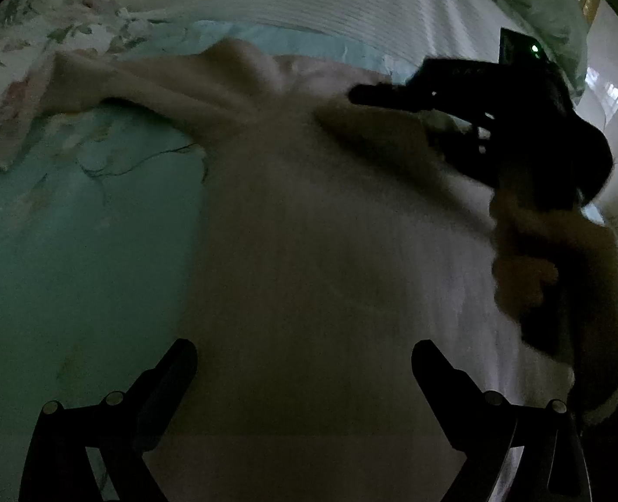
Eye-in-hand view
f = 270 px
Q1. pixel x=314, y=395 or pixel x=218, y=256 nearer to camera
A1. pixel x=314, y=395

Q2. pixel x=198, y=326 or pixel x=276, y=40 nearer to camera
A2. pixel x=198, y=326

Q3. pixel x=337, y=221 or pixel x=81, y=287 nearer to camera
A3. pixel x=81, y=287

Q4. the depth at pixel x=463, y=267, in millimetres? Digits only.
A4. 207

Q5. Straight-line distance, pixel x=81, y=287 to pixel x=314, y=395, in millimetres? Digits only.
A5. 154

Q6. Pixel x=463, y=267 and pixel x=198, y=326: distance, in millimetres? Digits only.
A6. 210

